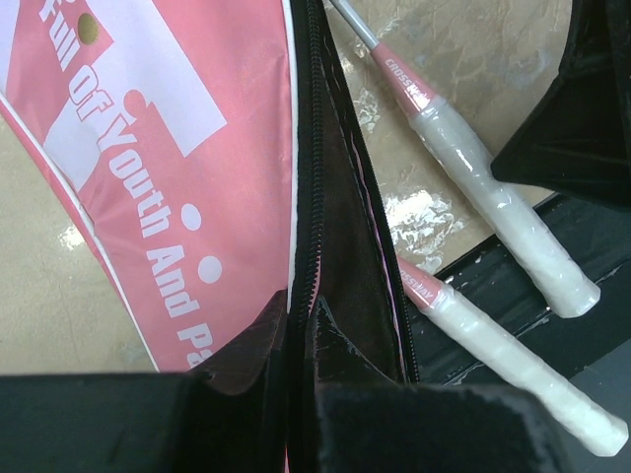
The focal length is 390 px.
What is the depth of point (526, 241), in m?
0.232
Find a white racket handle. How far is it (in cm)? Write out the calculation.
Pixel: (570, 295)
Edges: (488, 222), (520, 196)
Size in the image = sqrt((520 - 488)^2 + (222 - 196)^2) = 41 px
Real size ≈ 2.4 cm
Depth = focal length * real size / size in the image = 390 * 2.4 / 41 = 22.8 cm
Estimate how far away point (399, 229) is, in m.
0.252
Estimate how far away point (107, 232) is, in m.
0.220
